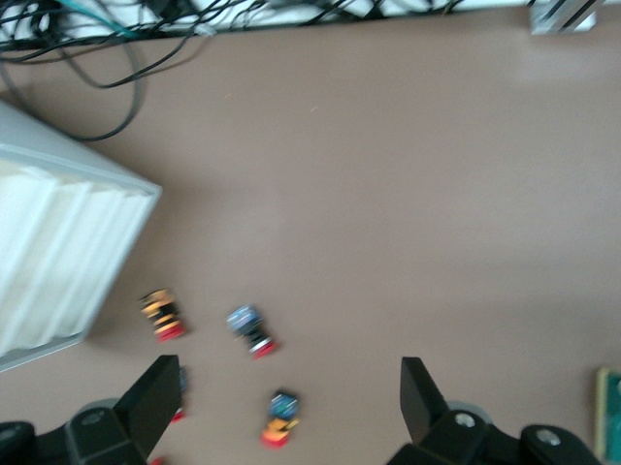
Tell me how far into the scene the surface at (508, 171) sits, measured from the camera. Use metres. around 0.548 m
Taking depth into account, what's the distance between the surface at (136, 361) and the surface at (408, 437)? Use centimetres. around 44.1 cm
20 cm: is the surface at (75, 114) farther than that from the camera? yep
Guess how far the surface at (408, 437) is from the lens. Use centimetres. around 55.6 cm
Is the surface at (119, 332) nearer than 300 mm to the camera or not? nope
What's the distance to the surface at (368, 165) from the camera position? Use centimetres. around 56.8 cm
